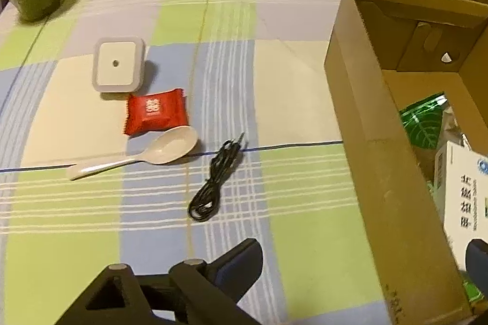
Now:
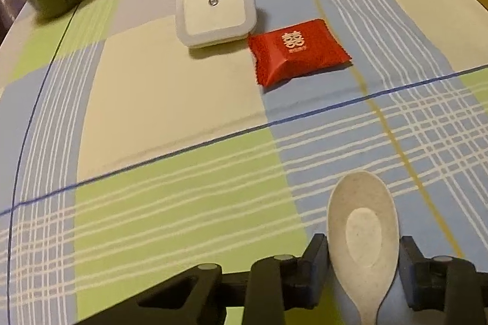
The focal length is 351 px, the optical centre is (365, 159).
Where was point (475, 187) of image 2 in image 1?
[222, 236]
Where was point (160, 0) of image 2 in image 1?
[101, 34]
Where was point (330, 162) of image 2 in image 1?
[146, 196]
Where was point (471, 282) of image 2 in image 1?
on the gripper
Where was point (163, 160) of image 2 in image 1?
[66, 169]
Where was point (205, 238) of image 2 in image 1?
[74, 222]
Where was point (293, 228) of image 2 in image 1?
[114, 229]
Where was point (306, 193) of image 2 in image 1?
[127, 211]
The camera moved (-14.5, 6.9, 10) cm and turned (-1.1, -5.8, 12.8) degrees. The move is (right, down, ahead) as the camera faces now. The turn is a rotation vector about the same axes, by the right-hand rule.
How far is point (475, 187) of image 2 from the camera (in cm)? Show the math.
In image 1: (222, 236)
Lens distortion: too large to triangulate
Depth: about 20.2 cm
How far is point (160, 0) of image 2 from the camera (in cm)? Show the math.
In image 1: (101, 34)
Lens distortion: too large to triangulate
Depth: about 29.7 cm
